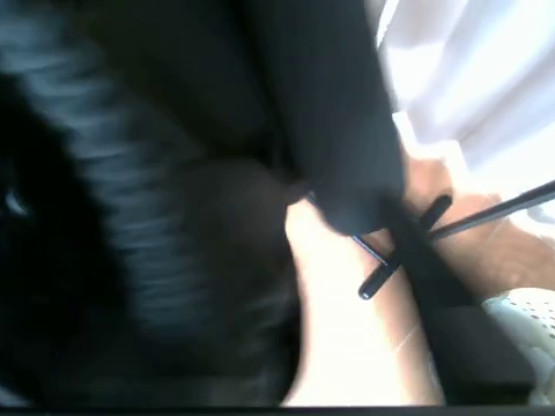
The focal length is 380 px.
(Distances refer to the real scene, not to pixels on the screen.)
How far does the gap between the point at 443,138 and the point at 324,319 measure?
2.088 ft

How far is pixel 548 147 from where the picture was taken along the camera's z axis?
2.646ft

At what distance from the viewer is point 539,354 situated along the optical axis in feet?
3.36

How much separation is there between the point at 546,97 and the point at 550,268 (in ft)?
2.02

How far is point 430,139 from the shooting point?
1.12m

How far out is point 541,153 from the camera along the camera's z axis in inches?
33.15

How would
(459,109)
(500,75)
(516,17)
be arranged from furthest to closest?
1. (459,109)
2. (500,75)
3. (516,17)

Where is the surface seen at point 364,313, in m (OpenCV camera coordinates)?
(0.257, 0.312, 1.119)

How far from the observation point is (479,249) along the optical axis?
1132 millimetres

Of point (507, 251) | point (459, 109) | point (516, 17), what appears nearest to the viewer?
point (516, 17)

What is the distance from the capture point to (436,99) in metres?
0.94

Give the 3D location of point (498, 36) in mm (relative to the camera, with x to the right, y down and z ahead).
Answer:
(394, -306, 673)

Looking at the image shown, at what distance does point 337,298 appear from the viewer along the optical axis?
3.713 ft

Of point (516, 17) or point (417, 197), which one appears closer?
point (516, 17)

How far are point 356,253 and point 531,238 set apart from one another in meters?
0.52

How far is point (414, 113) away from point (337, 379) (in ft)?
2.63

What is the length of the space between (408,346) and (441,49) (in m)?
0.79

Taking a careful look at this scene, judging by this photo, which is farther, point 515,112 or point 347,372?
point 347,372

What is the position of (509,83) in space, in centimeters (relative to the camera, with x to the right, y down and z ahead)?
(48.6, -26.1, 79.5)

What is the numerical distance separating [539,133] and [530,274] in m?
0.52

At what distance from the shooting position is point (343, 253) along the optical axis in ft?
3.79

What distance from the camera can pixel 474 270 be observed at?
111.5 cm

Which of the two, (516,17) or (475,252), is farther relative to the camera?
(475,252)
